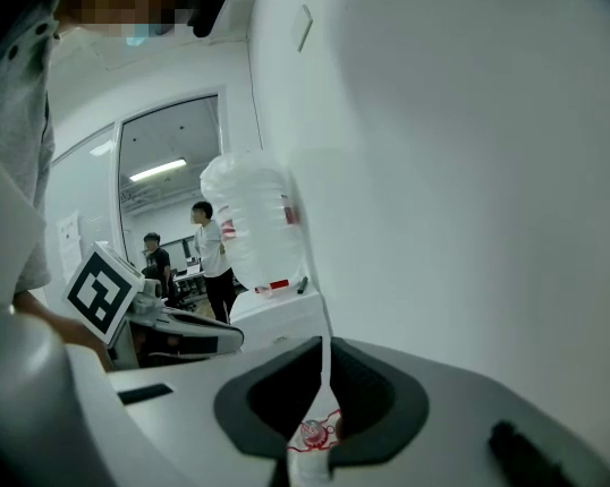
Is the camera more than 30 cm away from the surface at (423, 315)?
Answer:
Nope
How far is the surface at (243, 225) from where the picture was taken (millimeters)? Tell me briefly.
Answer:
The range from the camera to the surface at (243, 225) is 494 mm.
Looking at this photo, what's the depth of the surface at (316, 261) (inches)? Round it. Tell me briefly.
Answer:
The camera sees the surface at (316, 261) at a depth of 19 in.
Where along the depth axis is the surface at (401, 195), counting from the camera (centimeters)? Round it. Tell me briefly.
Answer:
In this image, the depth of the surface at (401, 195) is roughly 15 cm.
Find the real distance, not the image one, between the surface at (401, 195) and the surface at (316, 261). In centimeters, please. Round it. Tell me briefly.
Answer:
Taking depth into account, the surface at (401, 195) and the surface at (316, 261) are 36 cm apart.
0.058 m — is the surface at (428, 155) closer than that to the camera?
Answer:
Nope
